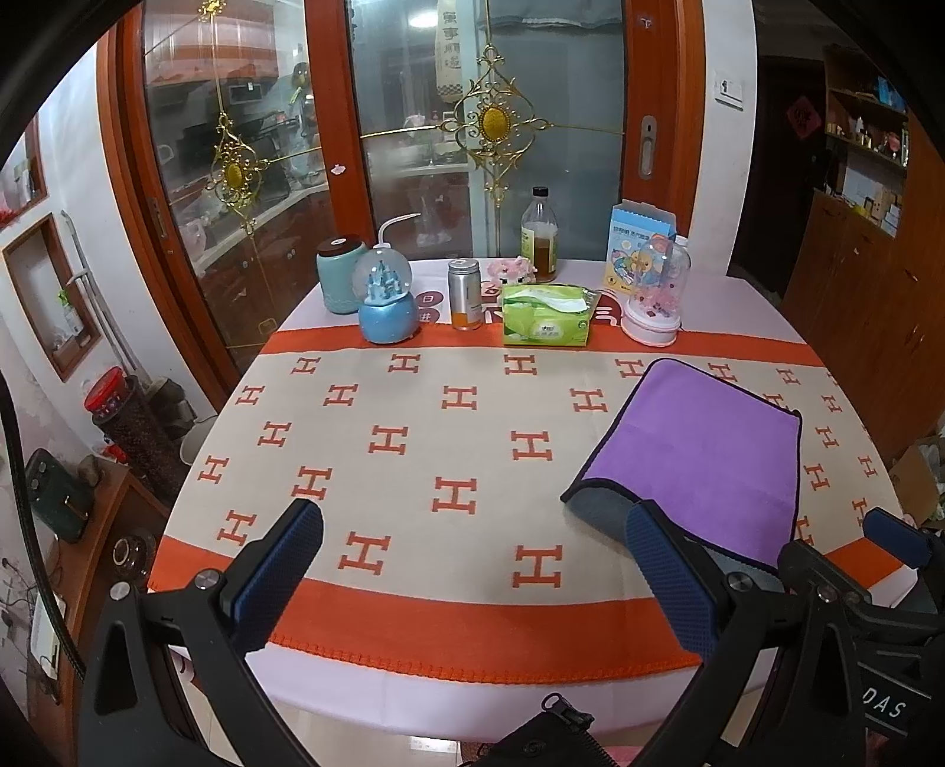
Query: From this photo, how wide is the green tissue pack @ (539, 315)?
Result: The green tissue pack @ (539, 315): about 13.5 cm.
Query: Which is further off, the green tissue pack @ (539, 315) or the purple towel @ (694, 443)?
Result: The green tissue pack is the farther one.
